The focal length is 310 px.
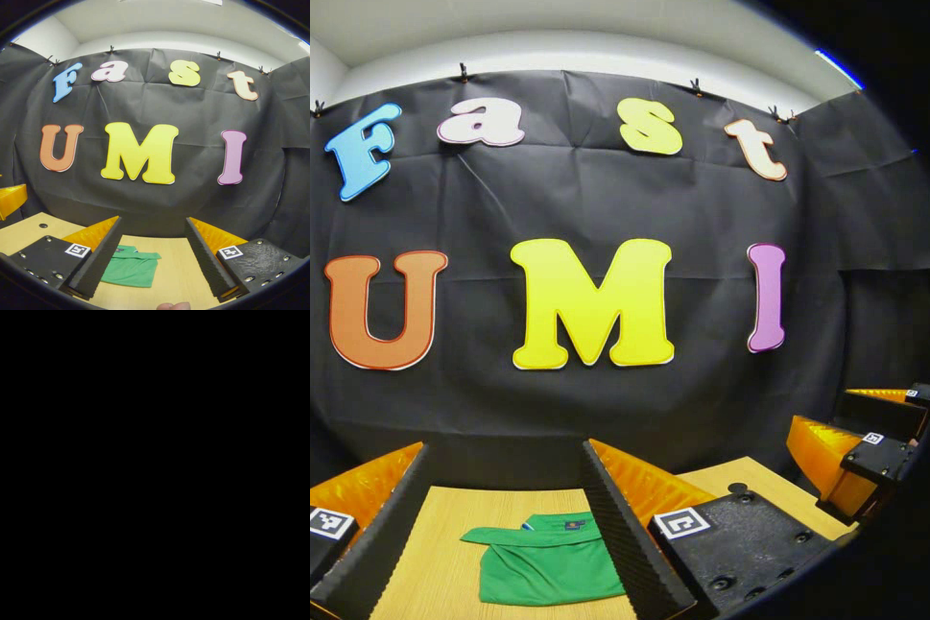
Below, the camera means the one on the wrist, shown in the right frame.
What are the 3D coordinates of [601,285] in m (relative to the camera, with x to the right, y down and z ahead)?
(-0.034, -0.057, 0.605)

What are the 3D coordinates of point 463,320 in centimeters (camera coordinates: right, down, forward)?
(-29.9, 2.1, 53.3)

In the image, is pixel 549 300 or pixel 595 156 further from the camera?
pixel 595 156

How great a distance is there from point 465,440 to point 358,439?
0.266 metres

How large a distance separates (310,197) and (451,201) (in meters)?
0.395

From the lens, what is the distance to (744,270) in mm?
692

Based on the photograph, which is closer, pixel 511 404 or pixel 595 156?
pixel 511 404

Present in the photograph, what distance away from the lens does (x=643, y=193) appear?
2.196 ft

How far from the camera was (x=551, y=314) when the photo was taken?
0.575 metres

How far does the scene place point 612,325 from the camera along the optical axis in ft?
1.983

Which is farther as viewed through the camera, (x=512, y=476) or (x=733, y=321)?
(x=733, y=321)

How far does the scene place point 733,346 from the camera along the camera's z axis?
674 millimetres

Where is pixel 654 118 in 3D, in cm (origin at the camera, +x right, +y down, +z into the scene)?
(15.6, -60.1, 71.5)

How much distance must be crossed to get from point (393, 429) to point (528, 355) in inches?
13.87

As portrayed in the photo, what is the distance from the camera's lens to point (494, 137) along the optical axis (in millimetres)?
582

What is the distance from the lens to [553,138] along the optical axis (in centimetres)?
62.6

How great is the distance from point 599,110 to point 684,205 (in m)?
0.366

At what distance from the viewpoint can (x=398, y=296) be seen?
0.500 meters

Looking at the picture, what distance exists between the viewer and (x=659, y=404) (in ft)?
2.052

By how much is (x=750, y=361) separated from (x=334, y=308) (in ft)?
3.151

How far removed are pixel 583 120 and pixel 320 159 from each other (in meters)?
0.726
